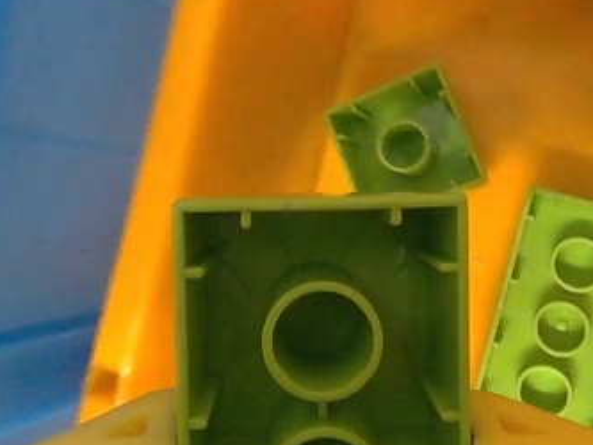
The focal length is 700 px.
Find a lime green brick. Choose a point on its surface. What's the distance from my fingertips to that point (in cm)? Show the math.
Where the fingertips would meet: at (322, 428), depth ≈ 9.3 cm
Lime green brick: at (401, 136), depth ≈ 17.4 cm
Forward = object depth - fingertip depth = 17.4 - 9.3 = 8.1 cm
Right of the fingertips ≈ 2.1 cm
Down from the fingertips ≈ -4.2 cm
Total distance = sqrt(forward^2 + right^2 + down^2) = sqrt(8.1^2 + 2.1^2 + (-4.2)^2) = 9.4 cm
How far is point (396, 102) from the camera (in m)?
0.174
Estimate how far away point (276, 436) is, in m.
0.072
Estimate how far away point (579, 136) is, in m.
0.179
